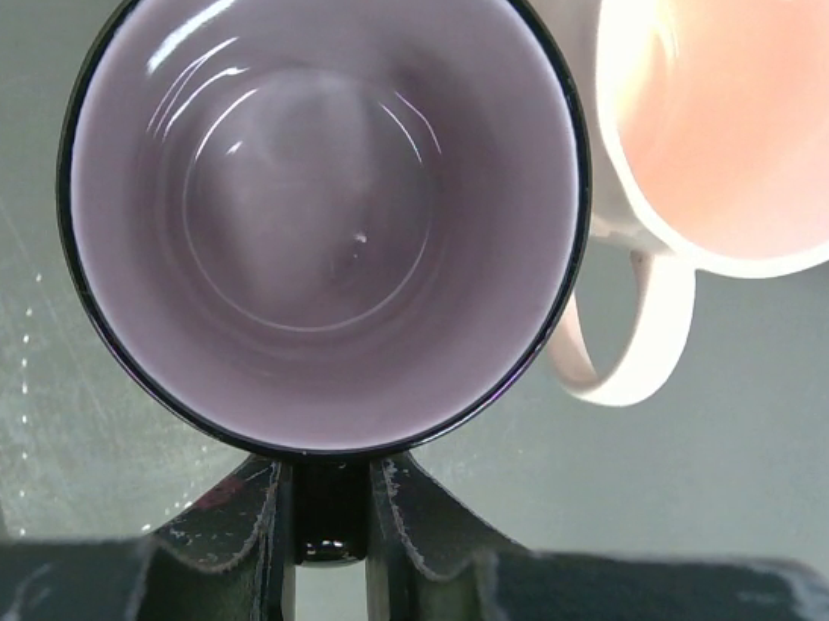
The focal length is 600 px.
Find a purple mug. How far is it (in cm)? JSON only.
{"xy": [323, 202], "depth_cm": 13.9}
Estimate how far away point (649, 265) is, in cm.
13.3
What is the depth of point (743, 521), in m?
0.271
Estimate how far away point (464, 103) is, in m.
0.114
